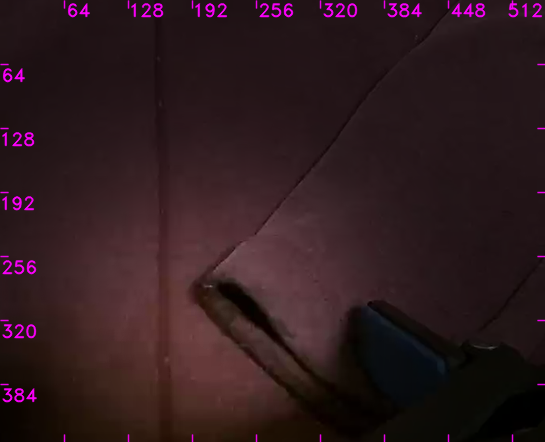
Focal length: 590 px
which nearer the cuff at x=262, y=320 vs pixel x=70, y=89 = the cuff at x=262, y=320
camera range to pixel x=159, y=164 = 184 mm
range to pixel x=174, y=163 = 185 mm
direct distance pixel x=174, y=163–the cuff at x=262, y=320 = 61 mm
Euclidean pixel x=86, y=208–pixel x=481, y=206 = 121 mm
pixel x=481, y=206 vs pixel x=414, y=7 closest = pixel x=481, y=206
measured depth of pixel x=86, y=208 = 172 mm
